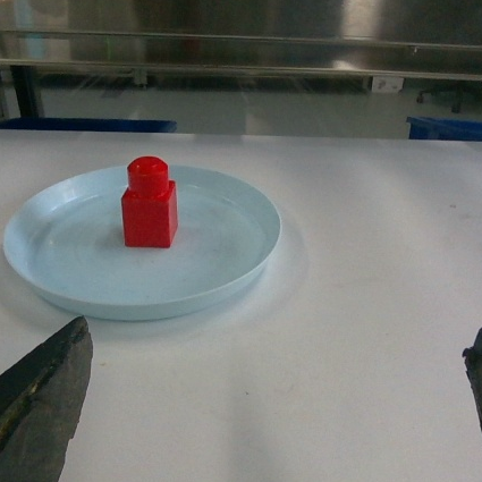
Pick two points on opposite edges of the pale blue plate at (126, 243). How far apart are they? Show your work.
Real size ~ 18.1 cm
Endpoints: (2, 248), (280, 239)
Size in pixels = sqrt((280 - 2)**2 + (248 - 239)**2) = 278 px
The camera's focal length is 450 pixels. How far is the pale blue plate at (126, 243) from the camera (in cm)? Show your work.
Distance from the camera = focal length * real size / size in pixels = 450 * 18.1 / 278 = 29.3 cm
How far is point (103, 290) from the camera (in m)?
0.28
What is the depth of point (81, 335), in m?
0.09
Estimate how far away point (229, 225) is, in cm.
35.0
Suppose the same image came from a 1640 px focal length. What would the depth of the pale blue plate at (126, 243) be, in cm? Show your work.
Distance from the camera = focal length * real size / size in pixels = 1640 * 18.1 / 278 = 106.8 cm
